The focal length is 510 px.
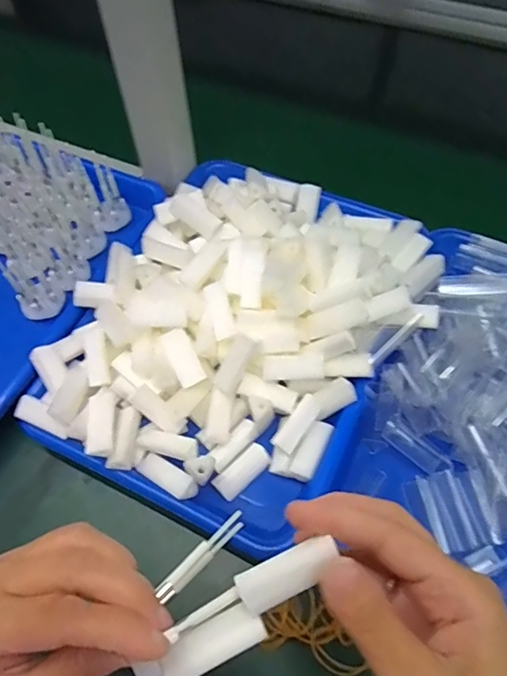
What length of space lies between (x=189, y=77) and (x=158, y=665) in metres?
0.906

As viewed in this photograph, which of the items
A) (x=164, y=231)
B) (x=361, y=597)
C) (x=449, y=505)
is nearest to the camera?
(x=361, y=597)

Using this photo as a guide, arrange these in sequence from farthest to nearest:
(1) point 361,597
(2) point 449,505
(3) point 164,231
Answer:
(3) point 164,231 > (2) point 449,505 > (1) point 361,597

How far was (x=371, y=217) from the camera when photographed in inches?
19.08

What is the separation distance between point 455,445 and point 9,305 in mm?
474

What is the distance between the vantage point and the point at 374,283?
1.294ft

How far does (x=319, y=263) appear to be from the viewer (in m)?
0.421

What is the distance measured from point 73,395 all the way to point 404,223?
32.7 centimetres

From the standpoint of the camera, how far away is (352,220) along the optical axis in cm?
48.1

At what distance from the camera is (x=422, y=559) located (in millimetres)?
207

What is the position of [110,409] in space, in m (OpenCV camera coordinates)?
(-0.109, 0.054, 0.384)

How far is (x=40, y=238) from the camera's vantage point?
0.508m

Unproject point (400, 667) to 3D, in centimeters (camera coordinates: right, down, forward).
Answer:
(5.4, 12.2, 18.8)

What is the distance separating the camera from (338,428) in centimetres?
38.9

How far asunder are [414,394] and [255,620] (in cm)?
23.0

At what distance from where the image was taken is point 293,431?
378mm

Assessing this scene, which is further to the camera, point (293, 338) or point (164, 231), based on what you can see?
point (164, 231)

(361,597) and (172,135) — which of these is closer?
(361,597)

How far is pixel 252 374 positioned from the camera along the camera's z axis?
15.55 inches

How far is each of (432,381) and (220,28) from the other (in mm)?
729

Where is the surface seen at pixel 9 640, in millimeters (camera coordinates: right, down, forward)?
(-93, 115, 189)

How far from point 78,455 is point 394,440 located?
0.241 metres

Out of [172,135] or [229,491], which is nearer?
[229,491]
